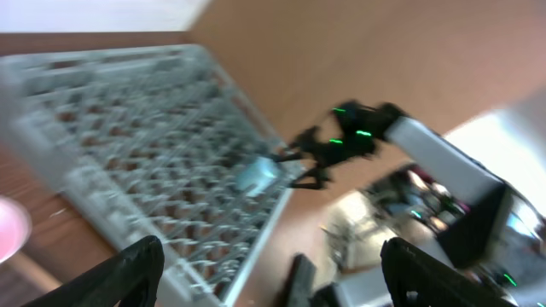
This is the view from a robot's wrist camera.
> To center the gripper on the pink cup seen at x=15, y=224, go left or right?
left
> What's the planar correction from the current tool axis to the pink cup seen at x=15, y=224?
26.9 centimeters to the left; 11.9 centimeters down
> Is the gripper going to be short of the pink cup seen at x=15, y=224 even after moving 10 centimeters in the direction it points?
yes
